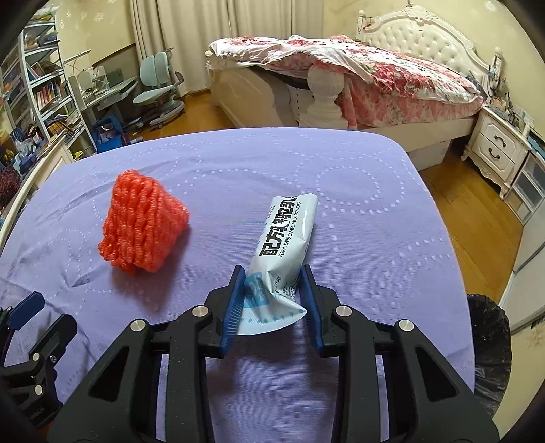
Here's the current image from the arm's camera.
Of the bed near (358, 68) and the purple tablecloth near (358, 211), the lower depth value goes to the purple tablecloth.
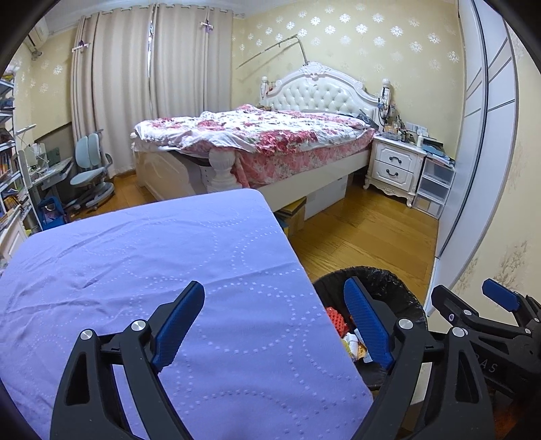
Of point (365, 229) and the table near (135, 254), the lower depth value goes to the table near (135, 254).
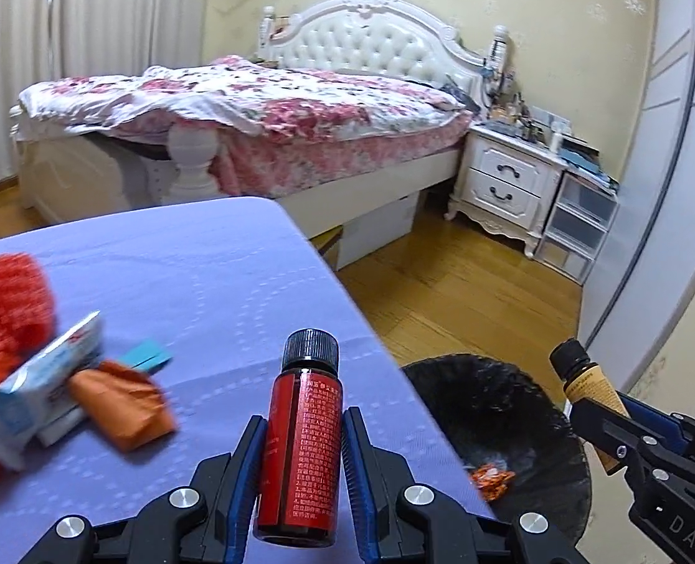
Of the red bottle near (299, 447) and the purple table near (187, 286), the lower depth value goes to the red bottle.
